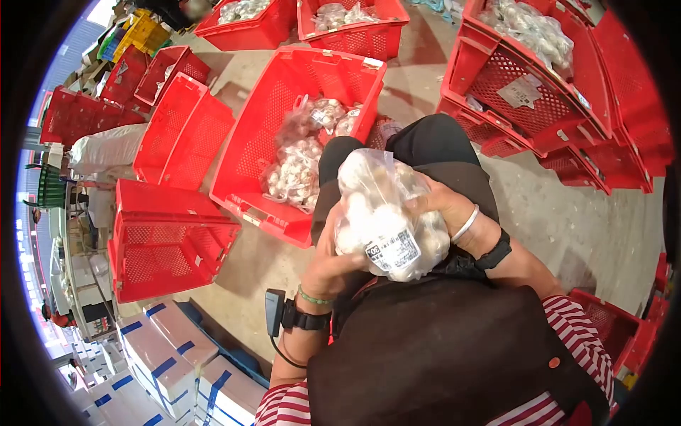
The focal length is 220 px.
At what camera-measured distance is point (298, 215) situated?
2.732 feet

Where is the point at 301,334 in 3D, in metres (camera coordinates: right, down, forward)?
(-0.069, 0.176, 0.281)

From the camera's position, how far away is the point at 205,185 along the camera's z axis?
0.987 meters

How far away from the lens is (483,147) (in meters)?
0.748

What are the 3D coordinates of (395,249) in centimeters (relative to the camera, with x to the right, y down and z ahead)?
(5.3, 3.9, 24.0)

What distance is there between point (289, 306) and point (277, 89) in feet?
2.543

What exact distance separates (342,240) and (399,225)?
73 millimetres

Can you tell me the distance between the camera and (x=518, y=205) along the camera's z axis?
0.760 metres

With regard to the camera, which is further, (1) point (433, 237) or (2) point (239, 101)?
(2) point (239, 101)

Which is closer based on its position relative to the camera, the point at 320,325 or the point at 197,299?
the point at 320,325

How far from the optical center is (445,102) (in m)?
0.653

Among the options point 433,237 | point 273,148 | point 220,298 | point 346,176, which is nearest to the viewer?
point 433,237

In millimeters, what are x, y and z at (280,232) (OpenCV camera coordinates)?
(-194, 51, 604)

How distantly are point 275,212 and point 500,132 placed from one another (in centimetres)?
83.7

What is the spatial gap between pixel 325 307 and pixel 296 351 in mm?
86

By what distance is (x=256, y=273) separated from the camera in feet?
3.129

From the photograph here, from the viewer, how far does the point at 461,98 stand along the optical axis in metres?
0.510

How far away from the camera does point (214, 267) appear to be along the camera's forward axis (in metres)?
0.948

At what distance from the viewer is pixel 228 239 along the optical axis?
3.089 feet

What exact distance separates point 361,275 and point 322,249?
0.113 m

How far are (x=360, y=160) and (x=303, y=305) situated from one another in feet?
0.699

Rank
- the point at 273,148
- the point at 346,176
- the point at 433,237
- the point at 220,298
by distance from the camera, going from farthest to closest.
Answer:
the point at 220,298 > the point at 273,148 > the point at 346,176 > the point at 433,237
